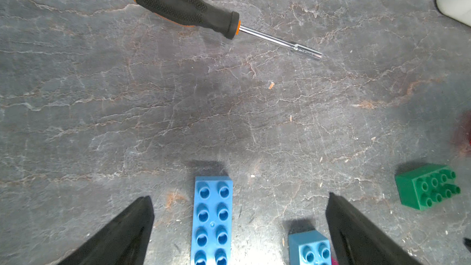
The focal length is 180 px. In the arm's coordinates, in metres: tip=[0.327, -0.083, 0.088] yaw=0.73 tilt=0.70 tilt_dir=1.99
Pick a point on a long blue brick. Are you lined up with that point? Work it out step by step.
Long blue brick: at (211, 224)
Where the gripper would land if lowered vertically: (220, 187)
Gap right in the picture ≈ -0.006 m
Gap up in the picture ≈ -0.027 m
Picture right, in the arm's axes = (cos(yaw), sin(yaw)) = (cos(0.73), sin(0.73)) = (0.745, 0.667)
Picture up, in the arm's axes = (-sin(yaw), cos(yaw)) = (-0.667, 0.745)
Move = gap right * picture right + gap up * picture up = -0.006 * (0.745, 0.667) + (-0.027) * (-0.667, 0.745) = (0.014, -0.024) m
Goal = tip + move = (0.327, -0.083) + (0.014, -0.024) = (0.341, -0.107) m
Distance to move = sqrt(0.014^2 + (-0.024)^2) = 0.028 m
Lined up (within 0.02 m)? 0.028 >= 0.02, so no
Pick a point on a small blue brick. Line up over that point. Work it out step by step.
Small blue brick: at (310, 252)
Where the gripper would land if lowered vertically: (220, 187)
Gap right in the picture ≈ 0.079 m
Gap up in the picture ≈ -0.054 m
Picture right, in the arm's axes = (cos(yaw), sin(yaw)) = (cos(0.73), sin(0.73)) = (0.745, 0.667)
Picture up, in the arm's axes = (-sin(yaw), cos(yaw)) = (-0.667, 0.745)
Move = gap right * picture right + gap up * picture up = 0.079 * (0.745, 0.667) + (-0.054) * (-0.667, 0.745) = (0.095, 0.012) m
Goal = tip + move = (0.327, -0.083) + (0.095, 0.012) = (0.422, -0.071) m
Distance to move = sqrt(0.095^2 + 0.012^2) = 0.096 m
Lined up already (within 0.02 m)? 0.096 >= 0.02, so no
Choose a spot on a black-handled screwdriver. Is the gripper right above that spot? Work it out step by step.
Black-handled screwdriver: at (184, 3)
Where the gripper would land if lowered vertically: (220, 187)
Gap right in the picture ≈ -0.034 m
Gap up in the picture ≈ 0.143 m
Picture right, in the arm's axes = (cos(yaw), sin(yaw)) = (cos(0.73), sin(0.73)) = (0.745, 0.667)
Picture up, in the arm's axes = (-sin(yaw), cos(yaw)) = (-0.667, 0.745)
Move = gap right * picture right + gap up * picture up = -0.034 * (0.745, 0.667) + 0.143 * (-0.667, 0.745) = (-0.121, 0.084) m
Goal = tip + move = (0.327, -0.083) + (-0.121, 0.084) = (0.206, 0.001) m
Distance to move = sqrt((-0.121)^2 + 0.084^2) = 0.147 m
Lined up (within 0.02 m)? 0.147 >= 0.02, so no
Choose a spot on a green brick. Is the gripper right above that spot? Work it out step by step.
Green brick: at (428, 186)
Where the gripper would land if lowered vertically: (220, 187)
Gap right in the picture ≈ 0.231 m
Gap up in the picture ≈ -0.012 m
Picture right, in the arm's axes = (cos(yaw), sin(yaw)) = (cos(0.73), sin(0.73)) = (0.745, 0.667)
Picture up, in the arm's axes = (-sin(yaw), cos(yaw)) = (-0.667, 0.745)
Move = gap right * picture right + gap up * picture up = 0.231 * (0.745, 0.667) + (-0.012) * (-0.667, 0.745) = (0.180, 0.145) m
Goal = tip + move = (0.327, -0.083) + (0.180, 0.145) = (0.507, 0.062) m
Distance to move = sqrt(0.180^2 + 0.145^2) = 0.231 m
Lined up (within 0.02 m)? 0.231 >= 0.02, so no
